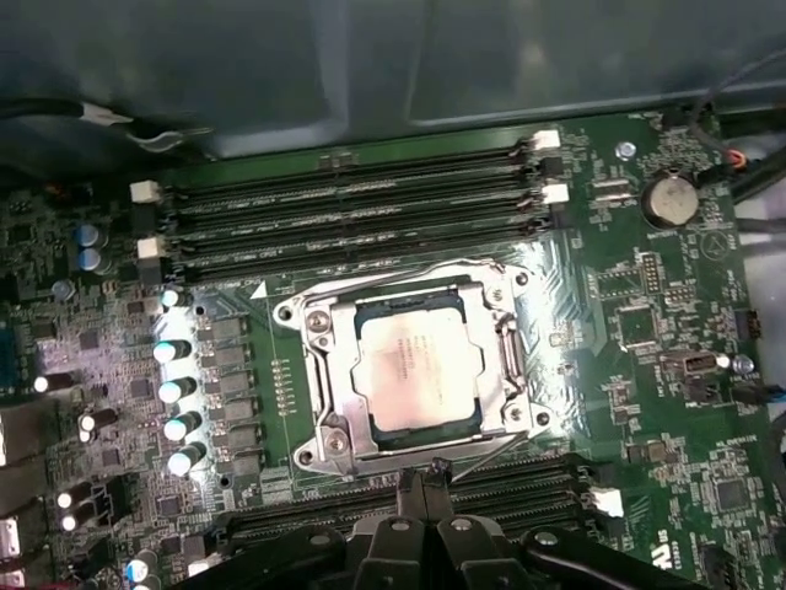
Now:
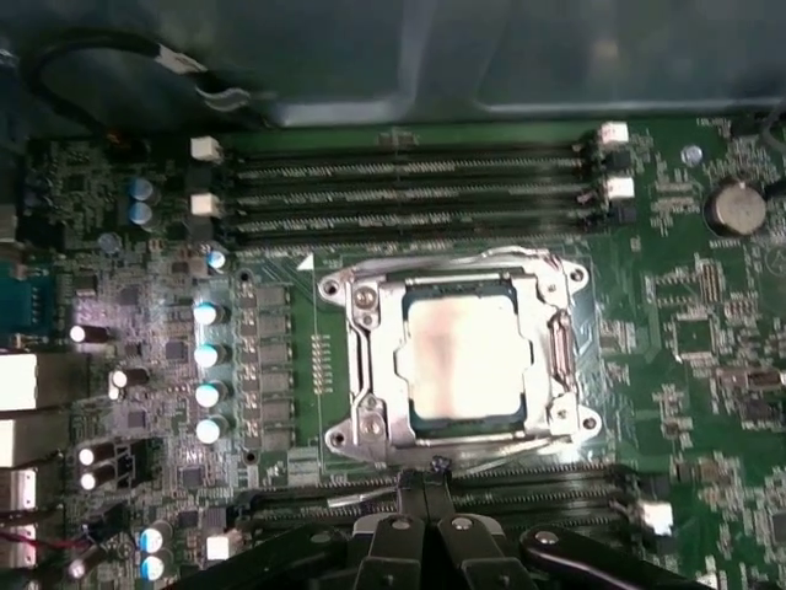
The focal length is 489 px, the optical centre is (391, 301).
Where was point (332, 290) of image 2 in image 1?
[286, 316]
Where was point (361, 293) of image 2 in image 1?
[314, 317]
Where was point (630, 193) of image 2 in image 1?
[564, 198]
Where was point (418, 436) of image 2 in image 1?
[381, 448]
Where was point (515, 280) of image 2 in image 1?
[461, 290]
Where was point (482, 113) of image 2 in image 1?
[418, 128]
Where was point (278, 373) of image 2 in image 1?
[241, 400]
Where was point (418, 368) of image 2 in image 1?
[375, 383]
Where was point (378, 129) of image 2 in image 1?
[318, 152]
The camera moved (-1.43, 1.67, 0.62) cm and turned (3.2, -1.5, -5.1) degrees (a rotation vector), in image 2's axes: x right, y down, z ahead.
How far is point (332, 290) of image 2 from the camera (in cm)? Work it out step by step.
In image 1: (286, 316)
Lens distortion: small
With the camera's turn undone = (286, 316) rotated by (-3.2, 1.5, 5.1) degrees = (297, 334)
Parallax in y = 334 - 290 = 44 px
Pixels from centre = 334 - 301 = 33 px
Depth = (focal length * move down - pixels from centre * move ahead) / parallax = (489 * 1.67 - 33 * 0.62) / 44 = (816.63 - 20.46) / 44 = 796.17 / 44 = 18.1 cm
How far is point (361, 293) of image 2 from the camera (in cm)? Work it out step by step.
In image 1: (314, 317)
Lens distortion: small
With the camera's turn undone = (314, 317) rotated by (-3.2, 1.5, 5.1) degrees = (325, 338)
Parallax in y = 338 - 293 = 45 px
Pixels from centre = 338 - 301 = 37 px
Depth = (focal length * move down - pixels from centre * move ahead) / parallax = (489 * 1.67 - 37 * 0.62) / 45 = (816.63 - 22.94) / 45 = 793.69 / 45 = 17.6 cm
